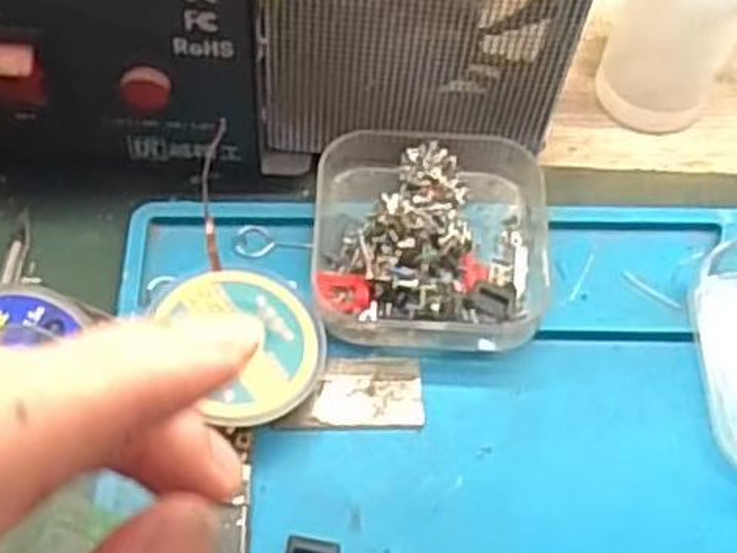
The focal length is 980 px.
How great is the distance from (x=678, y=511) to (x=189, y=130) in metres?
0.160

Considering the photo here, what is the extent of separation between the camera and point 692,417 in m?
0.256

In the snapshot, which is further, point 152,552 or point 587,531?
point 587,531

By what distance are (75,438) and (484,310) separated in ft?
0.525

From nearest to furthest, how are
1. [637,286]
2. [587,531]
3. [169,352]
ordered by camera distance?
1. [169,352]
2. [587,531]
3. [637,286]

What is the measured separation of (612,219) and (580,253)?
0.016 m

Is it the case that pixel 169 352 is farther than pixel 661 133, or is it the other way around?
pixel 661 133

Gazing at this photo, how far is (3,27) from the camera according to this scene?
0.233m

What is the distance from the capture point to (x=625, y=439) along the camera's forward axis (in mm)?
253

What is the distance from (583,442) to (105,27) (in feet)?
0.516

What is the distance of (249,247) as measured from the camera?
0.918 feet

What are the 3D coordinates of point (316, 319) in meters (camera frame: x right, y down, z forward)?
(-0.014, 0.011, 0.255)

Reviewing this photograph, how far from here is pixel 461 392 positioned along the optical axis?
0.842 feet

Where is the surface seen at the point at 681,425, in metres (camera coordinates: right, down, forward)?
(0.080, 0.038, 0.256)

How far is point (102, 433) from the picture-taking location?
4.70 inches

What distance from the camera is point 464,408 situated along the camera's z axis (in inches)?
10.01

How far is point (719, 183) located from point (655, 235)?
0.032 m

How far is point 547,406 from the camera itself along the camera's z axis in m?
0.255

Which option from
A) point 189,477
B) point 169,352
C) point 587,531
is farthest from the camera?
point 587,531

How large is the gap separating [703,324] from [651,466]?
1.61 inches

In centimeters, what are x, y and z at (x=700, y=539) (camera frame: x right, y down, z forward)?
(7.9, 6.3, 24.2)

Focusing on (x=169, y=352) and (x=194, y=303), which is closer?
(x=169, y=352)

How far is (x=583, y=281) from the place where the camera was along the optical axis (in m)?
0.277
